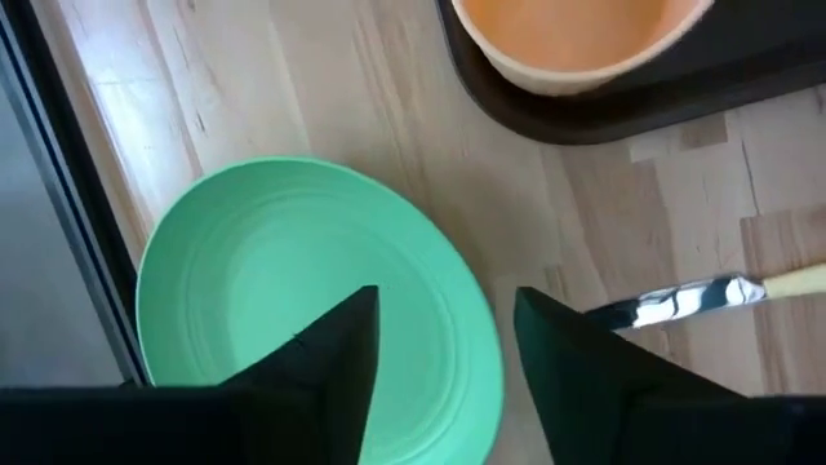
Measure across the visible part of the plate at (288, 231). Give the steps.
Real size ≈ 23.3 cm
Edge pixels: (151, 238), (501, 371)
Apparent size = √((501 - 151)² + (371 - 238)²) = 374 px
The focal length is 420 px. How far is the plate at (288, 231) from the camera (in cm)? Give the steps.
Depth = focal length · real size / apparent size = 420 · 23.3 / 374 = 26.2 cm
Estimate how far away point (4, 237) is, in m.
0.38
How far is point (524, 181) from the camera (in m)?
0.23
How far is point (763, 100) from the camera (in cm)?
17.9
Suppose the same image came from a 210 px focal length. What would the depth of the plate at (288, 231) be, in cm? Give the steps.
Depth = focal length · real size / apparent size = 210 · 23.3 / 374 = 13.1 cm
